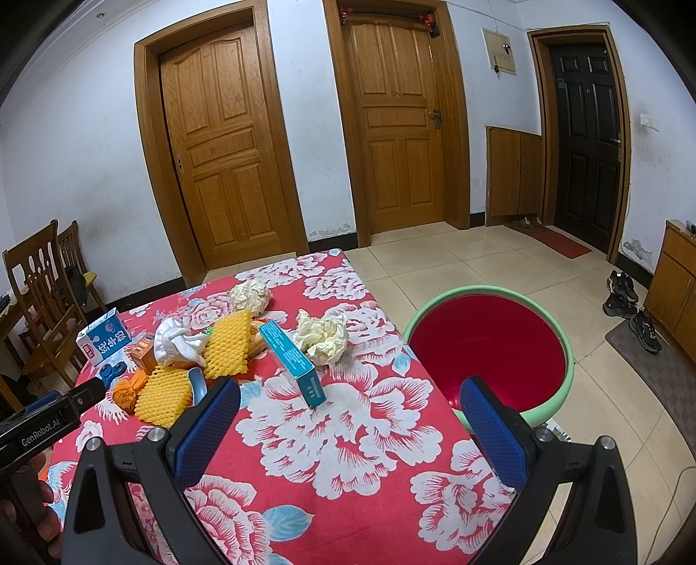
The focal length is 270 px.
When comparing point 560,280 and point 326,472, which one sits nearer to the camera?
point 326,472

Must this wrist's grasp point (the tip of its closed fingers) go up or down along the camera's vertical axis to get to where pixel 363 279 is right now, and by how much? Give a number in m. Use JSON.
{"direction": "up", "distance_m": 0.170}

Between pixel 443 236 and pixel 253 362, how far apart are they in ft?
6.43

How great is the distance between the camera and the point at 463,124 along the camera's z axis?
5.085 feet

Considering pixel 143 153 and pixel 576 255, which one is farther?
pixel 576 255

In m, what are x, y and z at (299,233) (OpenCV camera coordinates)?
(-0.337, -0.472, 1.777)

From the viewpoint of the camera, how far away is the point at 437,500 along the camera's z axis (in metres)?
0.15

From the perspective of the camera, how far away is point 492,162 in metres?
1.73

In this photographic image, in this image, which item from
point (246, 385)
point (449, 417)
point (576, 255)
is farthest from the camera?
point (576, 255)

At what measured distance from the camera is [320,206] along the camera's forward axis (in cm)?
171.3

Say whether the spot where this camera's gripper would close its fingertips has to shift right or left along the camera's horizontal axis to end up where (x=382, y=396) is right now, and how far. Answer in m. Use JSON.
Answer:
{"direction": "right", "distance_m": 0.030}

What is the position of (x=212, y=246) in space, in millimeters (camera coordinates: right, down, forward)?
(-1095, -446, 1916)

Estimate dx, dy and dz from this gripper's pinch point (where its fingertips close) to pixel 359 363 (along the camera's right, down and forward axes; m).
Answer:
(0.010, 0.028, 0.147)

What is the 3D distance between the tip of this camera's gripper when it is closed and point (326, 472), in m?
0.11

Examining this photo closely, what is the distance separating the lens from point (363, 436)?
20.4 cm

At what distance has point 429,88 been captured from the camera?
5.100 feet

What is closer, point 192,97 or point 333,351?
point 333,351

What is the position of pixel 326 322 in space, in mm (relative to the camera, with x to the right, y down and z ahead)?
(-24, 21, 282)

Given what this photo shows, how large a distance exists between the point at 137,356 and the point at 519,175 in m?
2.64

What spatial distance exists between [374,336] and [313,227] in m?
1.60

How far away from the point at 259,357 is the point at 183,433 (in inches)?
9.66

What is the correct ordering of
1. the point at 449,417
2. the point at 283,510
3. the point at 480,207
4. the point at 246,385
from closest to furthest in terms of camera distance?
the point at 283,510
the point at 449,417
the point at 246,385
the point at 480,207

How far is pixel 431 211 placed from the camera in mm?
2150

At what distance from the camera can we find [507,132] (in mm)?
1584

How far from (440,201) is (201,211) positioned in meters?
1.98

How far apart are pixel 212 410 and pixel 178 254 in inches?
78.16

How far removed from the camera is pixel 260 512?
0.15m
